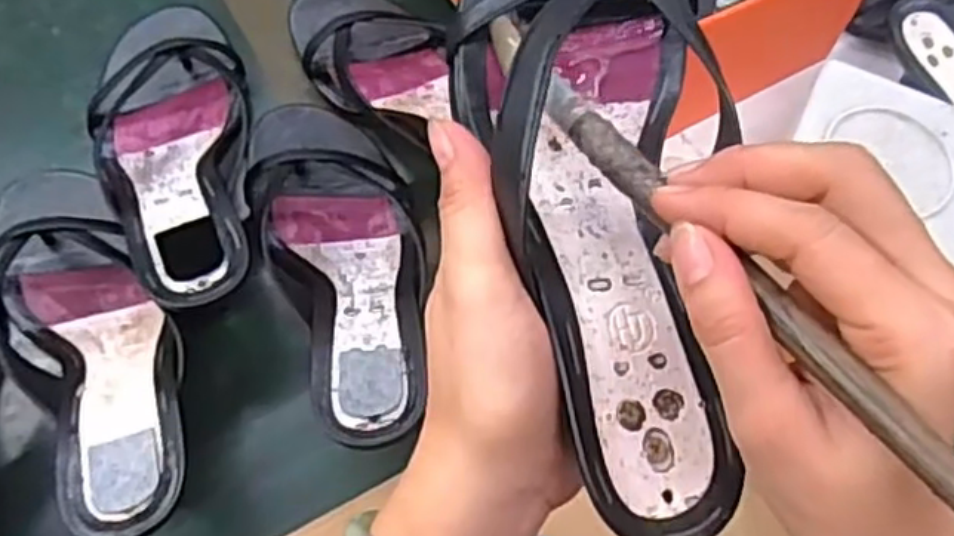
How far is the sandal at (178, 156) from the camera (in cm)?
54.6
